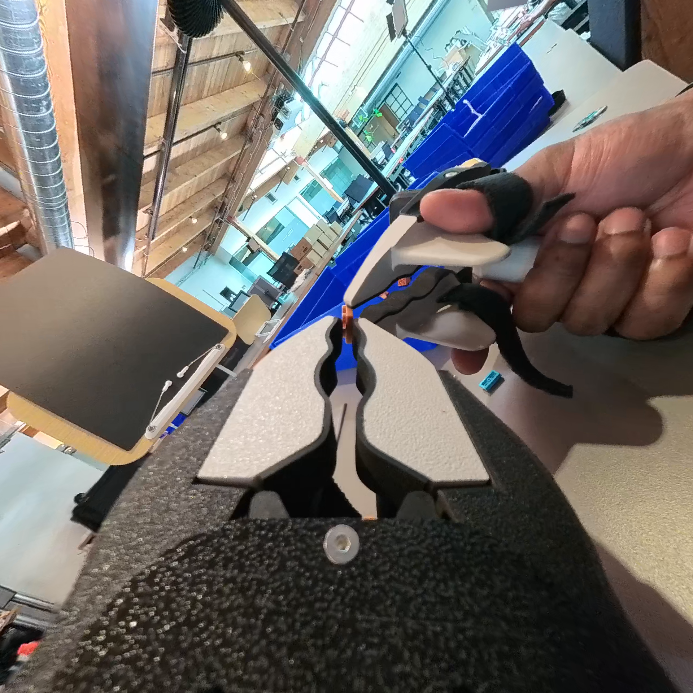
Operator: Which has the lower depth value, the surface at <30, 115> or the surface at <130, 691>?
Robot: The surface at <130, 691>
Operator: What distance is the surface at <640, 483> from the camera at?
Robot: Around 12.5 centimetres
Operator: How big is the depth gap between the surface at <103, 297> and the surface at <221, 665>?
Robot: Around 55.3 centimetres
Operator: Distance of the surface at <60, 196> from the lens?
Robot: Around 239.2 centimetres
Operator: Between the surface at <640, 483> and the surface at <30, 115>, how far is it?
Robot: Around 300.3 centimetres
